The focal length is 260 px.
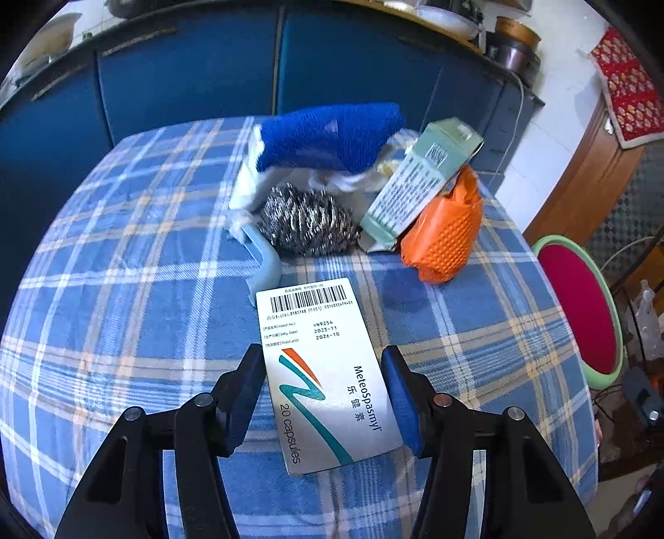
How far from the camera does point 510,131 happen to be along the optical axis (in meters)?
0.796

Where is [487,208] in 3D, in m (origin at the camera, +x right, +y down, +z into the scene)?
(0.185, -0.087, 0.245)

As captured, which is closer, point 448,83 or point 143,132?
point 143,132

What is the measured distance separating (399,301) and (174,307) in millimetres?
141

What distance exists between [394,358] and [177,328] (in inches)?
4.71

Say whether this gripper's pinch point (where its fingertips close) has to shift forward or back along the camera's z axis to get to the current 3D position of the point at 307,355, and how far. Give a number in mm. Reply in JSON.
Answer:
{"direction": "back", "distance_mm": 20}

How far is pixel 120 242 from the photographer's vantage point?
0.160 m

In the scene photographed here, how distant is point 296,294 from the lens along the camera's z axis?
12.9 centimetres

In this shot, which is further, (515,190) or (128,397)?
(515,190)

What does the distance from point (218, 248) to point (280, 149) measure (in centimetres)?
8.6

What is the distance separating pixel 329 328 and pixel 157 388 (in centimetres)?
10.0

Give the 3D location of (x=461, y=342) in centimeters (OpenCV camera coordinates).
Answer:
(8.6, 3.8, 14.4)

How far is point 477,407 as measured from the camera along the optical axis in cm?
11.9

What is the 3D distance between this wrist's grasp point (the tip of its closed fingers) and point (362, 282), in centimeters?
5.4

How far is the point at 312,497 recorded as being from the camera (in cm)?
8.8

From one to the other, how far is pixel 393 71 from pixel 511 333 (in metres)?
0.664

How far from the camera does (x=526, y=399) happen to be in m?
0.121

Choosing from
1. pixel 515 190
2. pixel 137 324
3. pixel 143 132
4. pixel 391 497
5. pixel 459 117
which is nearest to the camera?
pixel 391 497

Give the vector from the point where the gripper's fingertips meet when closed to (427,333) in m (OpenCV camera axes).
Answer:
(0.062, -0.004, 0.016)

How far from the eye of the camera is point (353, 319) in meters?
0.122

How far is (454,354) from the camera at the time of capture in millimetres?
139

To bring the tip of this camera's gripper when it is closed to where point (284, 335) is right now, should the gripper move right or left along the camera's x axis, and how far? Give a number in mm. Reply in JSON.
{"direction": "left", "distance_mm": 19}

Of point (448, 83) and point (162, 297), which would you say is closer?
point (162, 297)

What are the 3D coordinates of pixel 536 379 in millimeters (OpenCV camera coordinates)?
(153, 70, 130)

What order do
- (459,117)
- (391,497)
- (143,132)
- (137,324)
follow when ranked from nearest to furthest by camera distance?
(391,497) → (137,324) → (143,132) → (459,117)

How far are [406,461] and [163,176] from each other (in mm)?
317

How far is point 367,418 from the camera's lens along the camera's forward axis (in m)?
0.094
